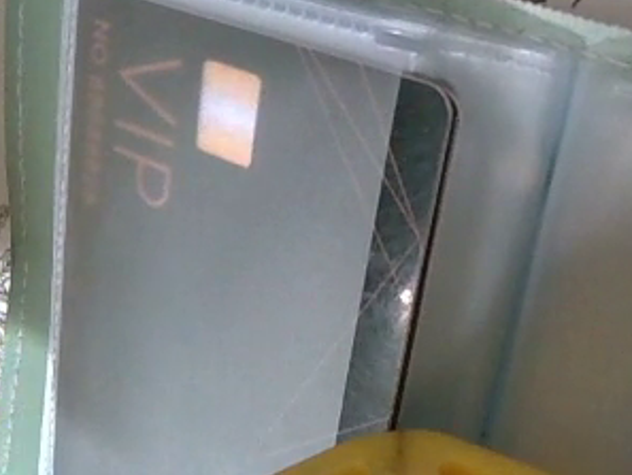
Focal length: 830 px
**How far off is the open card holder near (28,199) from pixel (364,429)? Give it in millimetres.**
73 millimetres.

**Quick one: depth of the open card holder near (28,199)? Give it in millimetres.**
143 millimetres.

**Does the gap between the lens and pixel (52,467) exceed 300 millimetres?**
No.

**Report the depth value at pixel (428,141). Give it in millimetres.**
89 millimetres.

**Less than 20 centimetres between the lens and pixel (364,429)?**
Yes.

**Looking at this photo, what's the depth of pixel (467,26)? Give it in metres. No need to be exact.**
0.08 metres.

